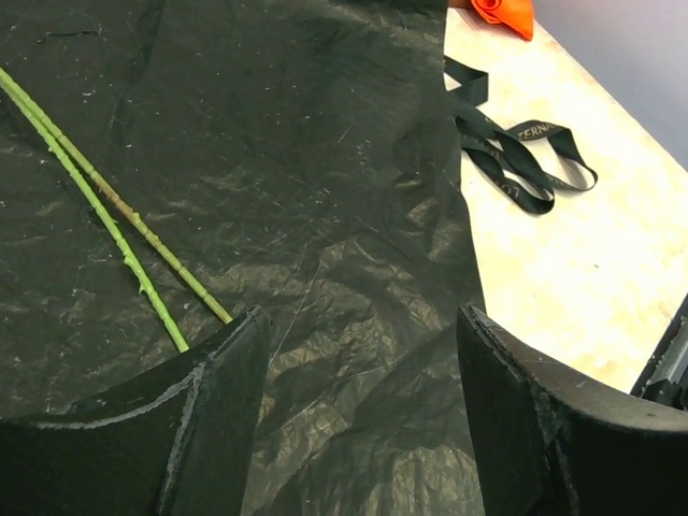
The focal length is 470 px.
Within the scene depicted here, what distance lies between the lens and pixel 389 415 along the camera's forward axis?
28.3 centimetres

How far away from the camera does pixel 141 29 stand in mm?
363

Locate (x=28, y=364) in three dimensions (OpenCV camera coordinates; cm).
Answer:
(-15.5, 5.3, 23.3)

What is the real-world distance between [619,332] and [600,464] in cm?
39.4

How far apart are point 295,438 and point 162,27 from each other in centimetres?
32.6

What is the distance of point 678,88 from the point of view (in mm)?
594

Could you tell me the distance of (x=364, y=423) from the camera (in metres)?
0.276

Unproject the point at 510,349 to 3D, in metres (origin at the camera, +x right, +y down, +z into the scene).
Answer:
(0.038, 0.021, 0.103)

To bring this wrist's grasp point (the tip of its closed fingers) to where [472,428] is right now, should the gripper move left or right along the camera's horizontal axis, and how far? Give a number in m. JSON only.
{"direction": "right", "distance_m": 0.030}

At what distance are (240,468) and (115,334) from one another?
0.169 metres

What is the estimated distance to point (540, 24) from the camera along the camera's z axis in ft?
2.159

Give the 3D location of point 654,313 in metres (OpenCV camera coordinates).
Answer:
(0.291, 0.052, 0.420)

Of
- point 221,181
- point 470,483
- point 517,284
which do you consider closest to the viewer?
point 470,483

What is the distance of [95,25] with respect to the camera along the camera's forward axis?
34.8cm

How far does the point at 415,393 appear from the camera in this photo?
29.5cm

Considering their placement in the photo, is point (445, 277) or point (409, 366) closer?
point (409, 366)

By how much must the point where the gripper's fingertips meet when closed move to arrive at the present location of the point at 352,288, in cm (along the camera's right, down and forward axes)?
(0.0, 0.1, 16.7)

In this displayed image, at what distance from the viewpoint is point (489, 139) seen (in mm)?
438

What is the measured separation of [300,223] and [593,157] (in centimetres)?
37.3

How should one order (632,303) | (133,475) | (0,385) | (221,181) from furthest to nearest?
(632,303) → (221,181) → (0,385) → (133,475)

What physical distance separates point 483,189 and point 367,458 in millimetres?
259

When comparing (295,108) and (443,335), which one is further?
(295,108)

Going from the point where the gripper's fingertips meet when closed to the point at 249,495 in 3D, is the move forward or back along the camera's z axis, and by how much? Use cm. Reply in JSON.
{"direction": "forward", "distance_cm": 8.8}

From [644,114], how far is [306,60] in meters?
0.506

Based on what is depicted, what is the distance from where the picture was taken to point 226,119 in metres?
0.348

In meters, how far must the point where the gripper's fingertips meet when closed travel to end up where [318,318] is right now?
0.152
